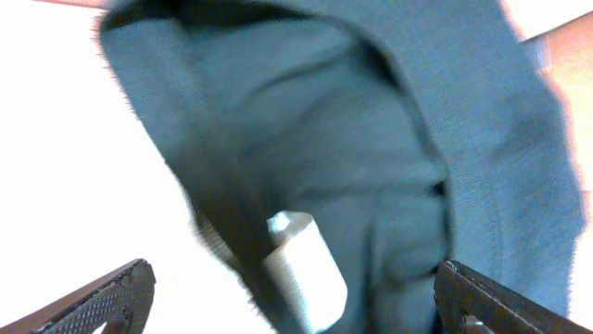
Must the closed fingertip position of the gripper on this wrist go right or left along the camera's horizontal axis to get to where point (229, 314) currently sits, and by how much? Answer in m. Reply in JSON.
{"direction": "left", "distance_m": 0.046}

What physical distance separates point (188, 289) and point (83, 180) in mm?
102

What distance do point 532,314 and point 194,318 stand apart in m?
0.20

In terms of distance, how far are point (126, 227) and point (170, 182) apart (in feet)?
0.14

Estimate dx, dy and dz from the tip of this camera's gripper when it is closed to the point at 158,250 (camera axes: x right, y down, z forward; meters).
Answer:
(-0.093, 0.023, 0.112)

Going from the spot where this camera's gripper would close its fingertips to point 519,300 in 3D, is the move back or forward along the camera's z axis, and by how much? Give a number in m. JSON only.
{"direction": "back", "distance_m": 0.029}

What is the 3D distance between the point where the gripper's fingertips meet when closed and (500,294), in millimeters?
55

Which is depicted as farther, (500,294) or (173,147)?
(173,147)

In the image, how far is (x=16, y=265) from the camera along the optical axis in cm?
17.9

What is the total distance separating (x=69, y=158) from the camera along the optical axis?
0.649ft

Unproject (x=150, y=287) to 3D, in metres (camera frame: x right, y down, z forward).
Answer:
(-0.045, 0.038, 0.094)

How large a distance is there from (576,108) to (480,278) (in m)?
0.42

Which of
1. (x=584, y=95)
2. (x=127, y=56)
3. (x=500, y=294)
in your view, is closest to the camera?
(x=500, y=294)

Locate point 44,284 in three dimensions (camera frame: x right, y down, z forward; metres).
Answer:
(-0.152, 0.072, 0.182)

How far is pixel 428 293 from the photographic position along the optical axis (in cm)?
21.9

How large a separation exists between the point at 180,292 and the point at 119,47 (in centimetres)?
16.2

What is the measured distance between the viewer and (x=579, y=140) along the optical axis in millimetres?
356

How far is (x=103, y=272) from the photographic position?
19.3 cm

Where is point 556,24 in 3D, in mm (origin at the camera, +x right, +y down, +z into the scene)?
(309, -166, 351)

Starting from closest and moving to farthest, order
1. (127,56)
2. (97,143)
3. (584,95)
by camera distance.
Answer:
1. (127,56)
2. (97,143)
3. (584,95)

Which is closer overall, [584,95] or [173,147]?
[173,147]

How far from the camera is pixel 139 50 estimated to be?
7.16 inches

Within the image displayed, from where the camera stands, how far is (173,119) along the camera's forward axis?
0.19 meters

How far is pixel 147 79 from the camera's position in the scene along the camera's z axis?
0.18 metres

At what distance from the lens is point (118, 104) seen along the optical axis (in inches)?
8.42

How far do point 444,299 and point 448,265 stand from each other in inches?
0.43

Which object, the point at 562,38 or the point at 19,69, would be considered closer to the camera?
the point at 19,69
